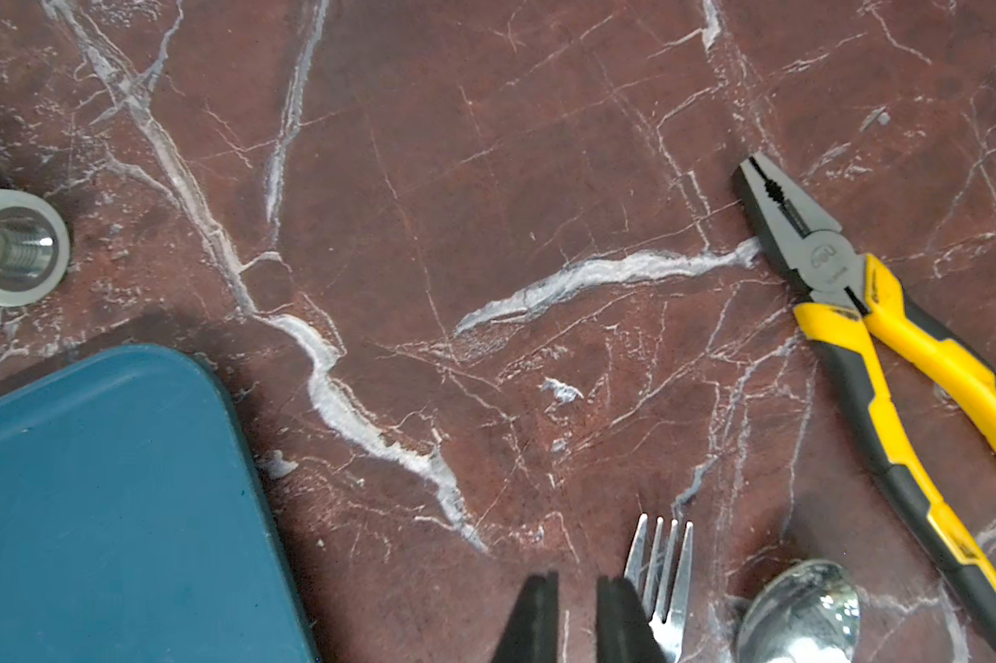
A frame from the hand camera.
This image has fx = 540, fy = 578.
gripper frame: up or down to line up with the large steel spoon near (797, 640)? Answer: Shift down.
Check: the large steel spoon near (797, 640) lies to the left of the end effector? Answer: nope
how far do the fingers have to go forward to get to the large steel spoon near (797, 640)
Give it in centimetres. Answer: Close to 4.5 centimetres.
